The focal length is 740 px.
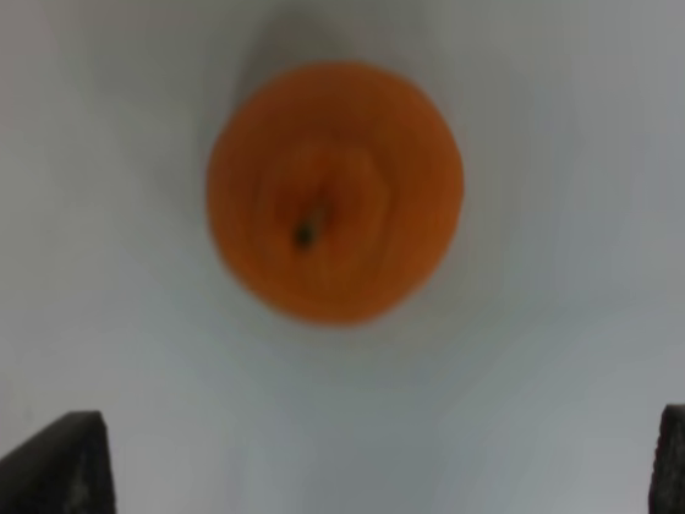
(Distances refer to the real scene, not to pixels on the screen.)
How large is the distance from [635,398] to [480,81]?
0.144 metres

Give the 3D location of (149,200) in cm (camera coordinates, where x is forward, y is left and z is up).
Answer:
(31.2, 8.0, 2.4)

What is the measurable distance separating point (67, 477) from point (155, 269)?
0.700 ft

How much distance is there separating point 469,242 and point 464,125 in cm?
4.9

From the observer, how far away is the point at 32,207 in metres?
0.313

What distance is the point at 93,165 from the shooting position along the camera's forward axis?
314 millimetres

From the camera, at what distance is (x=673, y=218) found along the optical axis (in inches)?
11.92

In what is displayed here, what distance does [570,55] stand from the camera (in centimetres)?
31.1

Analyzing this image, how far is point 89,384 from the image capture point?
306mm

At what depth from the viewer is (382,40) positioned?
31.4cm

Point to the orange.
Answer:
[335, 189]

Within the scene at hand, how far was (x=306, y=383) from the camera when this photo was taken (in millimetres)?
303

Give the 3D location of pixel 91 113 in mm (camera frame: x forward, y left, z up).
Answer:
(316, 105, 60)

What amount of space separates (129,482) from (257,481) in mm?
52

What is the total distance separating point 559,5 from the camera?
313mm
